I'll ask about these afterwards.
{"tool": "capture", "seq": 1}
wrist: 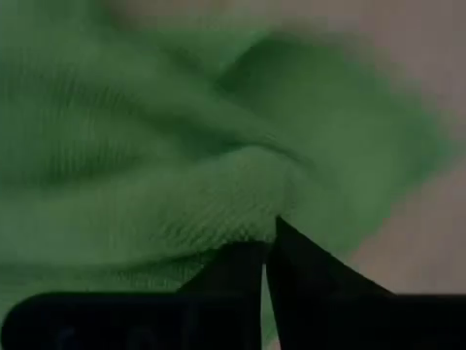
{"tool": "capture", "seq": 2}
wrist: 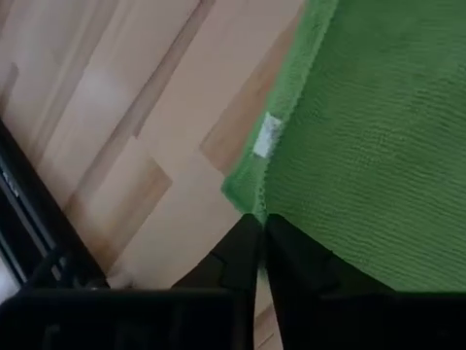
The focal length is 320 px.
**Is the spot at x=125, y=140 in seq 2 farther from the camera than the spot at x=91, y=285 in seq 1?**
yes

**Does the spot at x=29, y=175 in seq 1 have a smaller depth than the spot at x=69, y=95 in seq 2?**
yes

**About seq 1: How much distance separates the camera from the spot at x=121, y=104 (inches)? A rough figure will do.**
4

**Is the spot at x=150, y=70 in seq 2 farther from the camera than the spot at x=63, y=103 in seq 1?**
yes

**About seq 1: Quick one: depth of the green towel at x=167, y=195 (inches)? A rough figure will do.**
4

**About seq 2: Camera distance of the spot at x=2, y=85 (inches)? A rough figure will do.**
11

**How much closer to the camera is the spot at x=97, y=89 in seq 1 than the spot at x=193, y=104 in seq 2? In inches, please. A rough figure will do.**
3

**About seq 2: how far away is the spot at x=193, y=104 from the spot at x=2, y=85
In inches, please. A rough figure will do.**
8

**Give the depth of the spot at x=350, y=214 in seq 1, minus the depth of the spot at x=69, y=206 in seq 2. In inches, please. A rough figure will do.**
-4

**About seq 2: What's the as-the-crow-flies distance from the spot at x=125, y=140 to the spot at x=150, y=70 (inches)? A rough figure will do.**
2

